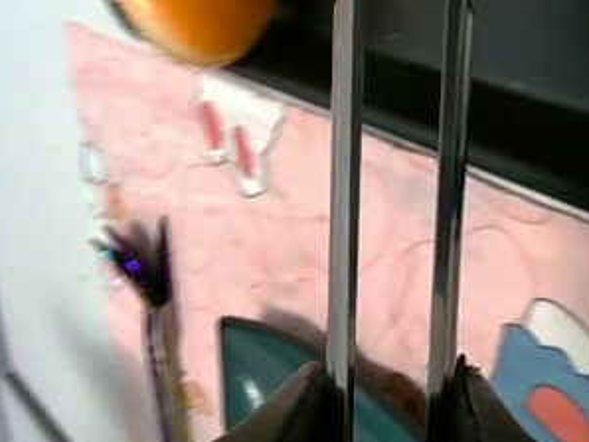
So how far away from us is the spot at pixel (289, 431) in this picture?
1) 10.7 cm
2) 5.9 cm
1)
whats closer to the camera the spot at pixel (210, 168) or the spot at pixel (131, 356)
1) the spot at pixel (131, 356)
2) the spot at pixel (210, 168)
2)
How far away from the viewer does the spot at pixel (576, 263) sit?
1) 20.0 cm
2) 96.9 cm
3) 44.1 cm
1)
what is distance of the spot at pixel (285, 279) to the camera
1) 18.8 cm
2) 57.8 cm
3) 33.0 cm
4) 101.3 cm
3)
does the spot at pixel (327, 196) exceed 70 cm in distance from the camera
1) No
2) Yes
1)
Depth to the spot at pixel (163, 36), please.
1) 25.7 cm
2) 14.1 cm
1)
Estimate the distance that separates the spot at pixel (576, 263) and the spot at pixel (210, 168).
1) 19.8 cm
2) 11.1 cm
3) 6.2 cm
1)
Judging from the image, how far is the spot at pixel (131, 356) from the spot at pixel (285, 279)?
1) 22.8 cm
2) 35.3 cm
1)
